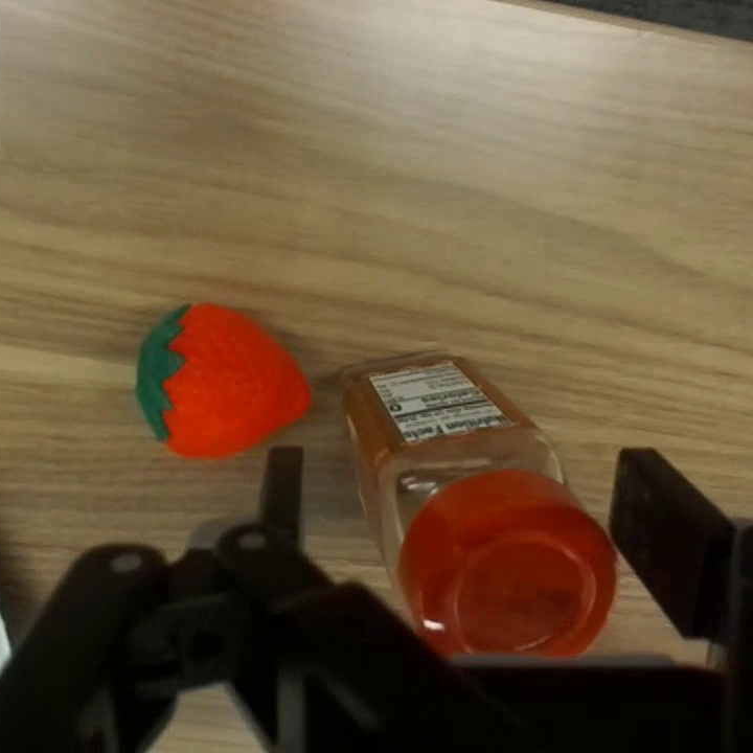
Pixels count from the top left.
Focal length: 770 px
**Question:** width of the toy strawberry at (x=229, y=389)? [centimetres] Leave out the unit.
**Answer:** 4.1

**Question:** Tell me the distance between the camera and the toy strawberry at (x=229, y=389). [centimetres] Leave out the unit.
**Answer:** 20.4

